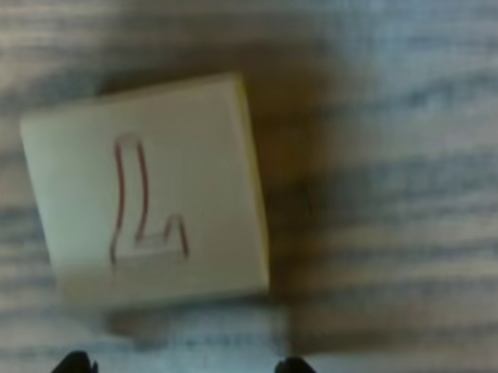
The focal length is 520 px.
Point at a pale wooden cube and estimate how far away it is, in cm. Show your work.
Position in the image: (141, 156)
Endpoints: (130, 93), (165, 302)
Size in the image = √((165 − 130)² + (302 − 93)²) = 212 px
Actual size ≈ 3.0 cm
Distance from the camera = focal length × actual size / size in the image = 520 × 3.0 / 212 = 7.4 cm
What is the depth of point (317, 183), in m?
0.097
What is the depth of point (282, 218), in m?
0.100
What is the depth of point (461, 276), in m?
0.098
